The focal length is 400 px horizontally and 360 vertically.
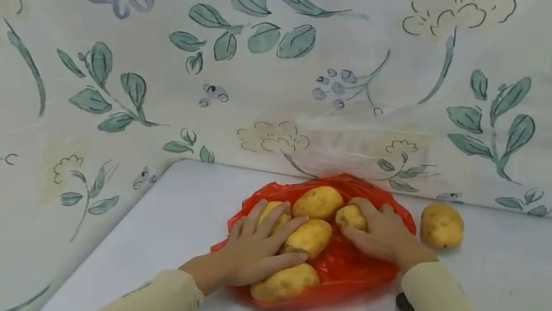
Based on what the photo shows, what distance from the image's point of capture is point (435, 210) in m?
0.621

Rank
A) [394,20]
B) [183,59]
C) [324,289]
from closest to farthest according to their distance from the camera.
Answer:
[394,20] → [324,289] → [183,59]

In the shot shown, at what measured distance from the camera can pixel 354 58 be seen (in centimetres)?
55.1

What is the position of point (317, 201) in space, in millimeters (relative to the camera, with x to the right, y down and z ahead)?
(67, 81, 640)

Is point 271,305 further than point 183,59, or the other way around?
point 183,59

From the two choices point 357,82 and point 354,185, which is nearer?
point 357,82

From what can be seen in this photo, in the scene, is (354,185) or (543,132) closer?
(543,132)

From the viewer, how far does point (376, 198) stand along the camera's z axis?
0.679 metres

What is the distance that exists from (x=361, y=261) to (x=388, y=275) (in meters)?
0.046

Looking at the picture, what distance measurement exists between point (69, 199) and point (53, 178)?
5.2 cm

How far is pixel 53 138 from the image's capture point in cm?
56.2

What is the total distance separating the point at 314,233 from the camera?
1.954 ft

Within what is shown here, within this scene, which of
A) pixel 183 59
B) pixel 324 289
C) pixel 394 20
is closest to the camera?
pixel 394 20

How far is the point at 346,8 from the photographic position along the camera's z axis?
0.501 metres

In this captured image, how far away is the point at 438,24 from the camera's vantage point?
47.9 cm

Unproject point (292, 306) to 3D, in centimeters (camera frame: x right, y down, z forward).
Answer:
(2.4, 23.0, 56.5)

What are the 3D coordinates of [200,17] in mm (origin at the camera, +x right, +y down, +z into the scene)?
(-104, -217, 579)

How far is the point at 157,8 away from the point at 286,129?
27.6 cm

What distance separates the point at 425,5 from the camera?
1.553 ft

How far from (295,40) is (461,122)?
27.6 cm

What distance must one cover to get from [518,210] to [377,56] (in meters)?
0.415

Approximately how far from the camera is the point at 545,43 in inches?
17.78

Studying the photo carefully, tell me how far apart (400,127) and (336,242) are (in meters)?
0.223
